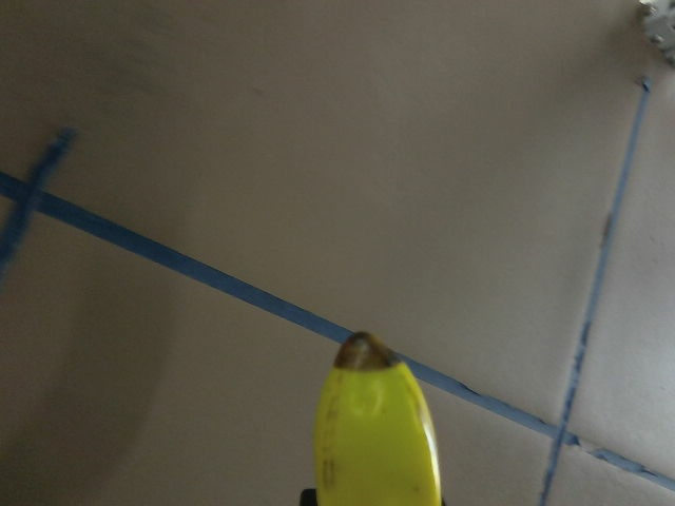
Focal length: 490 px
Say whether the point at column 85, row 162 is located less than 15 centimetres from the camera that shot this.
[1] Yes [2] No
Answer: 2
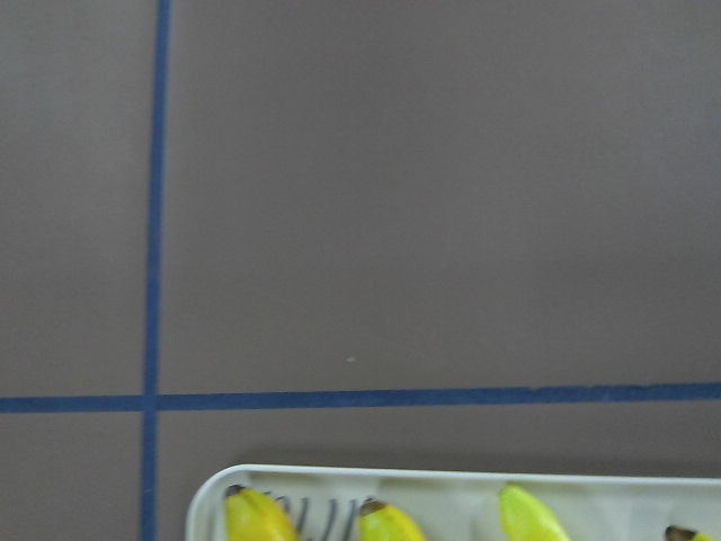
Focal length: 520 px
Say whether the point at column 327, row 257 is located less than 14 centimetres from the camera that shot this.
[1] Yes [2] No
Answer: 2
